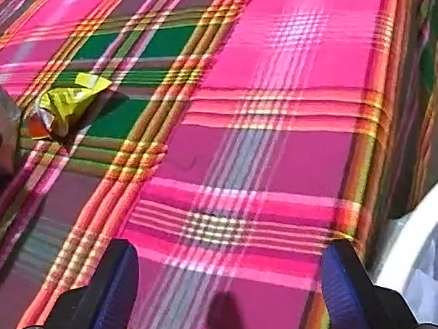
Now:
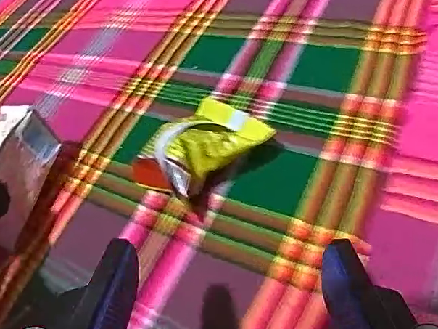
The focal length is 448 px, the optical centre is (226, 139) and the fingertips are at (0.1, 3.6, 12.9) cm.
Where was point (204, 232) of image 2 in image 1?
[68, 159]
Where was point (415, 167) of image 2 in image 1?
[212, 93]
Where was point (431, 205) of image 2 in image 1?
[220, 116]
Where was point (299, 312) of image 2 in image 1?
[118, 196]
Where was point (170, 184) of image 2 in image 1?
[48, 130]
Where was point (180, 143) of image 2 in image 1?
[47, 97]
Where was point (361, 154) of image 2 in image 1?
[177, 92]
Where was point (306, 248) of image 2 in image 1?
[129, 156]
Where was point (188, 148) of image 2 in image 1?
[52, 99]
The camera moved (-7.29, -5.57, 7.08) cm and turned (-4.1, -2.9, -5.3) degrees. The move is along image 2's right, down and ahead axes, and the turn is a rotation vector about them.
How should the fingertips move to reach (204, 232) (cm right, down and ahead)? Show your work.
In image 1: (68, 159)
Lens distortion: small
Without the rotation = (68, 159) rotated by (4.1, 2.9, 5.3) degrees = (93, 113)
Shift in y = 113 - 232 = -119 px
Pixels from centre = 113 - 139 = -26 px
Depth = (focal length × move down - pixels from centre × move ahead) / shift = (448 × (-5.57) - (-26) × 7.08) / (-119) = (-2495.36 - (-184.08)) / (-119) = -2311.28 / (-119) = 19.4 cm
Right of the camera = (x - centre x) × depth / focal length = (204 - 226) × 19.4 / 448 = -1.0 cm
Down from the camera = (y - centre y) × depth / focal length = (232 - 139) × 19.4 / 448 = 4.0 cm
From the fingertips = (right, down, depth) - fingertips = (-1.0, 4.0, 19.4) - (0.1, 3.6, 12.9) = (-1.1, 0.4, 6.5) cm
Would closing now pinch that exact spot? no
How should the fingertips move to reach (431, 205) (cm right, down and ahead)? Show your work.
In image 1: (220, 116)
Lens distortion: too large to triangulate
Estimated depth ≈ 16.7 cm
Right of the camera ≈ 8.4 cm
Down from the camera ≈ 2.7 cm
From the fingertips = (right, down, depth) - fingertips = (8.4, 2.7, 16.7) - (0.1, 3.6, 12.9) = (8.3, -0.9, 3.8) cm
Would closing now pinch that exact spot? no
